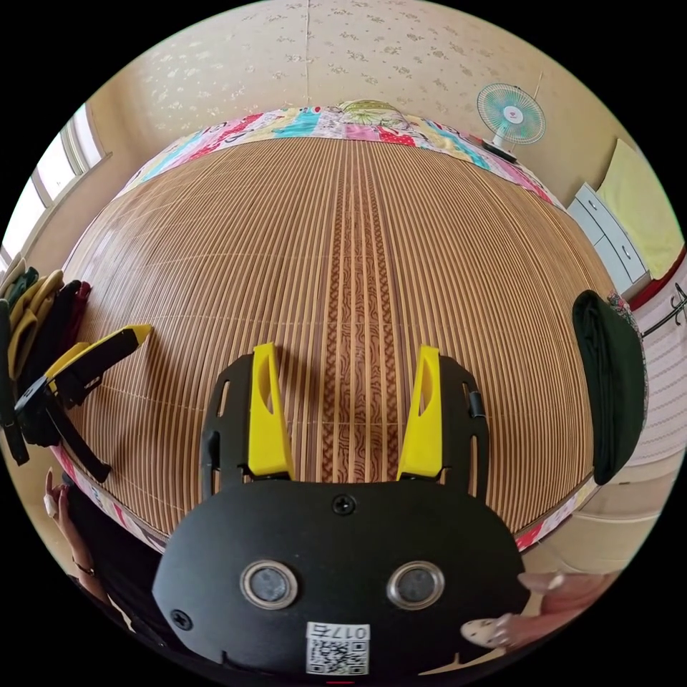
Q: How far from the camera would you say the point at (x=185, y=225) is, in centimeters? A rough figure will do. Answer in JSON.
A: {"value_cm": 23}
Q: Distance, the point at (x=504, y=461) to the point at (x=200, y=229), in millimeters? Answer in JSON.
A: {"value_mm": 488}
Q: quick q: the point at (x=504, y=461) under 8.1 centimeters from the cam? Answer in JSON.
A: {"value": false}
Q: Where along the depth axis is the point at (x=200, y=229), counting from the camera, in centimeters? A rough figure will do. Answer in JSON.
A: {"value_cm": 23}
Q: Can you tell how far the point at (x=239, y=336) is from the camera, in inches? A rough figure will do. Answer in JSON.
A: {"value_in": 7}
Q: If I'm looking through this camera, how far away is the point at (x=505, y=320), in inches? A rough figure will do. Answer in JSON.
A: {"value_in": 8}
